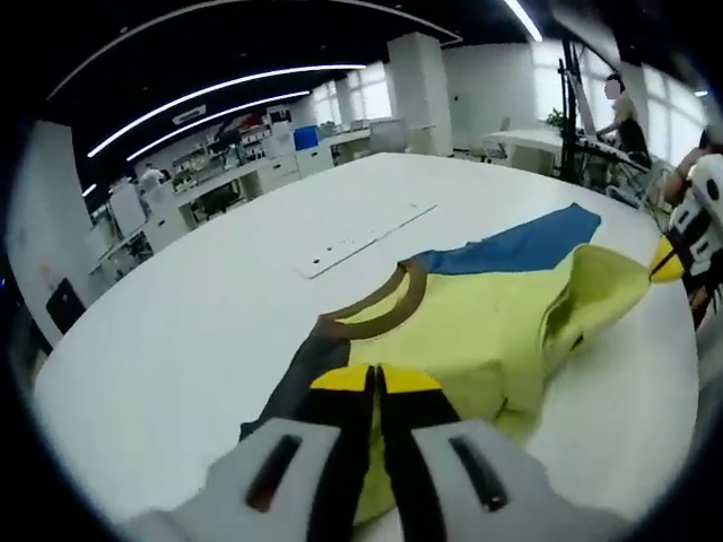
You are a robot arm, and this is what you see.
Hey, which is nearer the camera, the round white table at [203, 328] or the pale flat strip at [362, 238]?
the round white table

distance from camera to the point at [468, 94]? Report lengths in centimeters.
370.3 cm

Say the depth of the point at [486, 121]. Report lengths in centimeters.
379.3 cm

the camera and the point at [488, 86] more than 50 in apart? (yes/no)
yes

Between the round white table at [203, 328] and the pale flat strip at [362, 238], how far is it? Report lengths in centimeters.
28.3 cm

